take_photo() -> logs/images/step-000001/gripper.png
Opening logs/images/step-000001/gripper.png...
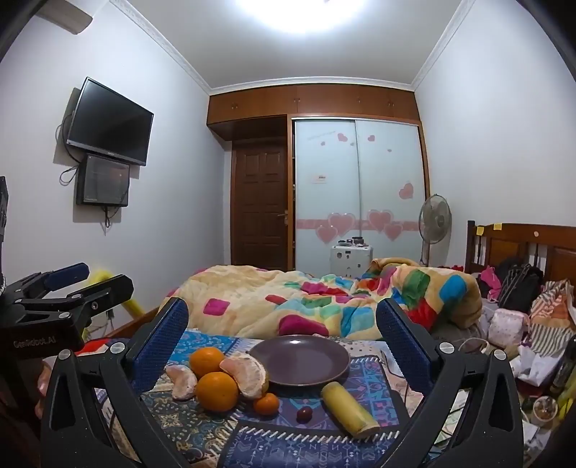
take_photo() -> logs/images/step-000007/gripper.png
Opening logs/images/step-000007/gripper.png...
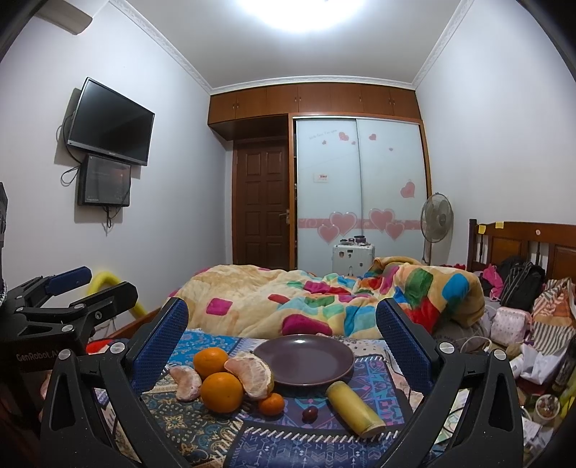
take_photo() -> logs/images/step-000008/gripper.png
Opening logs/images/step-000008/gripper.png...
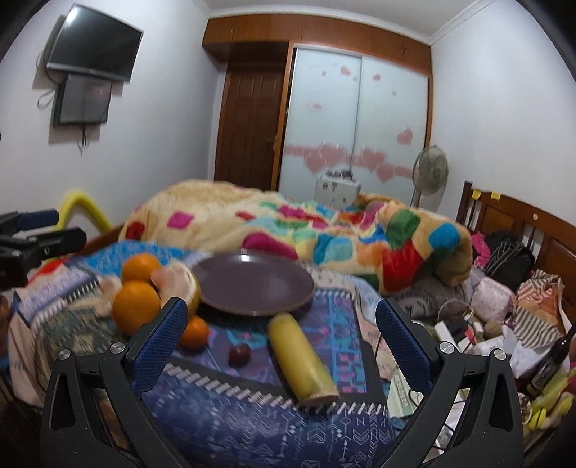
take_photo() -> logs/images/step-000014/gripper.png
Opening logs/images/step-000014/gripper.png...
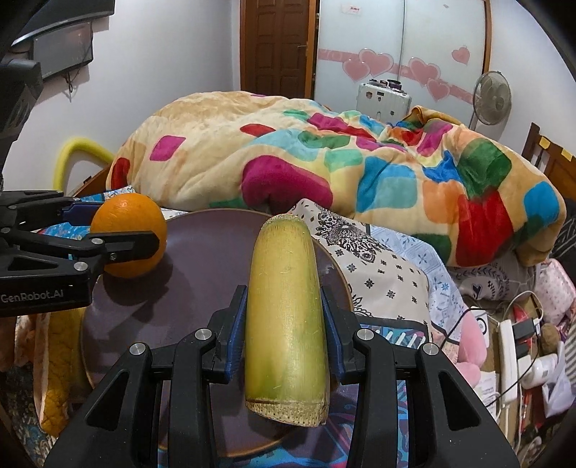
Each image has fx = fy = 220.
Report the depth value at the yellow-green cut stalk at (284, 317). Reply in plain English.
That's 0.3 feet.

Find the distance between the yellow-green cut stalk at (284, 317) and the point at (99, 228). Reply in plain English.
0.4 feet or so.

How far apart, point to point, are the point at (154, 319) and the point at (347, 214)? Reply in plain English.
About 1.0 feet, straight-line.

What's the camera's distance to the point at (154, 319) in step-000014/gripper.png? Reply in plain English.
That's 0.4 feet.

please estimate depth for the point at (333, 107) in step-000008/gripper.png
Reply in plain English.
I'd estimate 6.1 feet.

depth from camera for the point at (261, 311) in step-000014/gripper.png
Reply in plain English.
0.3 feet or so.

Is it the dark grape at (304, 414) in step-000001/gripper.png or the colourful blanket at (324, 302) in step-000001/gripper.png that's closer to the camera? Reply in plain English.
The dark grape, it seems.

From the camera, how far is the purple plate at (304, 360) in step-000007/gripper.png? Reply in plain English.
I'd say 1.3 feet.

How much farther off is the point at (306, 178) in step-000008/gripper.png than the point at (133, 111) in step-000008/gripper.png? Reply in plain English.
Around 3.1 feet deeper.

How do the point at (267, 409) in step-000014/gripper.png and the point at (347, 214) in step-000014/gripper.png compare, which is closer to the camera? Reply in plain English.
The point at (267, 409) in step-000014/gripper.png sits closer.

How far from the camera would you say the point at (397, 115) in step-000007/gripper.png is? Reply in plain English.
It's roughly 6.5 feet from the lens.

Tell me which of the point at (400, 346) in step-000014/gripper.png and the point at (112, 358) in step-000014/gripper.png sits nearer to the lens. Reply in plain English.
I'd say the point at (400, 346) in step-000014/gripper.png.

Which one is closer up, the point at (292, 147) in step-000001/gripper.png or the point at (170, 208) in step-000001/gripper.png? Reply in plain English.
Going with the point at (170, 208) in step-000001/gripper.png.

